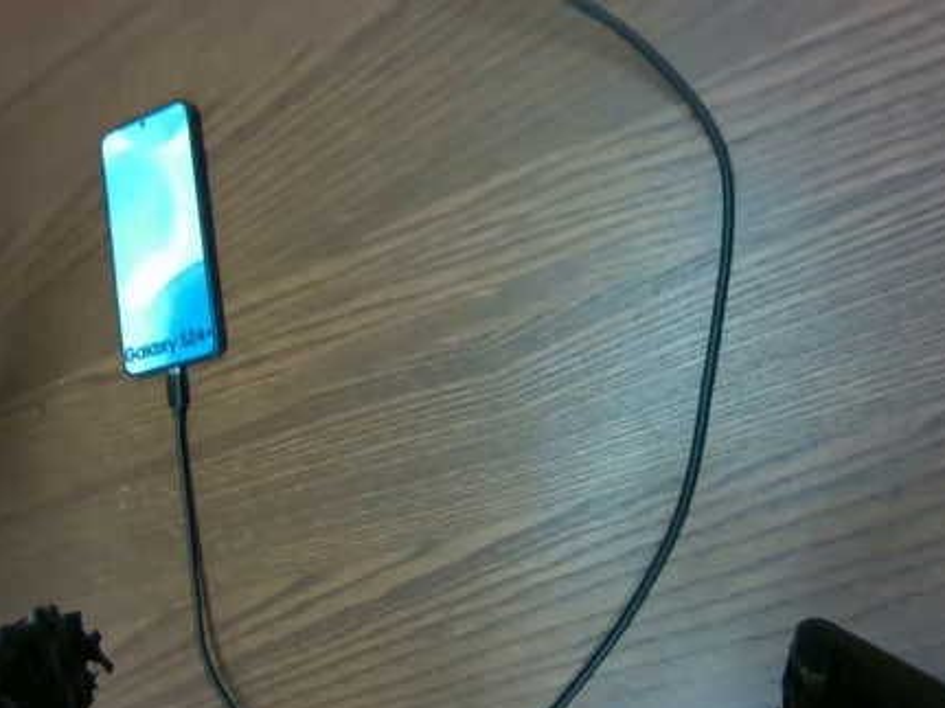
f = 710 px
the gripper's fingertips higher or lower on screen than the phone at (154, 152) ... lower
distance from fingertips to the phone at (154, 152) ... 42.3 cm
